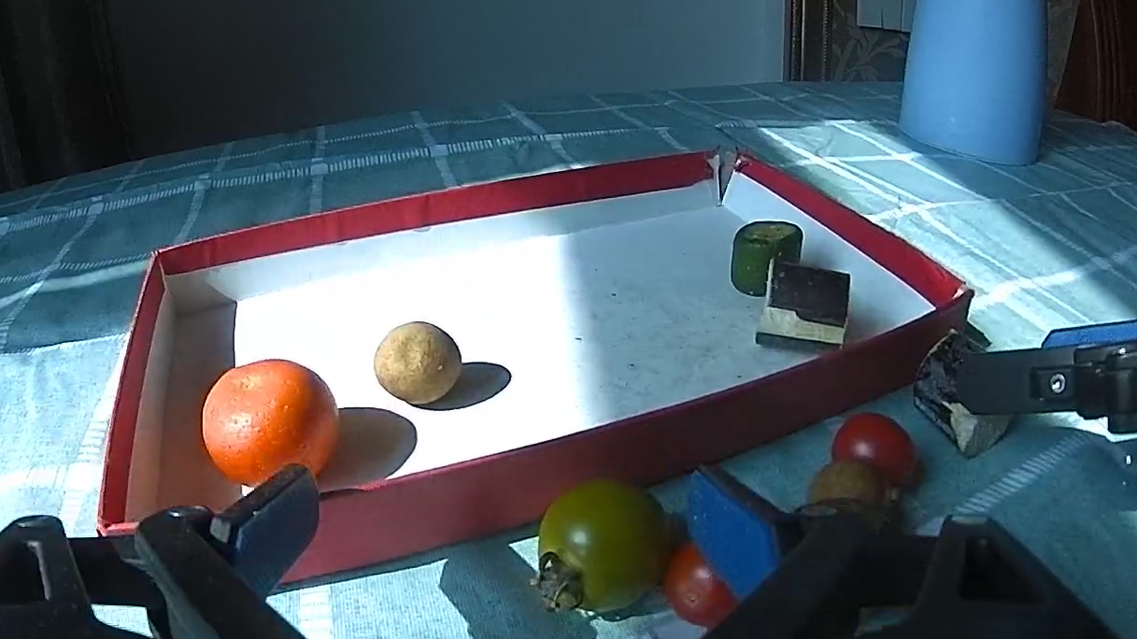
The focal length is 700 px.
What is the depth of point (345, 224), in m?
0.335
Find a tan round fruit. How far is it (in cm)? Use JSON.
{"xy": [417, 364], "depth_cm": 23.6}
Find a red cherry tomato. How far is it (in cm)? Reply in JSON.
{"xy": [874, 440], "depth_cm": 19.1}
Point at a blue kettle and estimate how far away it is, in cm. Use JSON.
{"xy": [977, 52], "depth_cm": 47.8}
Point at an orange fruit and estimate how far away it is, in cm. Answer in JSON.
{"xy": [271, 415], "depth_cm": 20.0}
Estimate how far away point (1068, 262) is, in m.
0.322
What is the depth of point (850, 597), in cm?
7.6
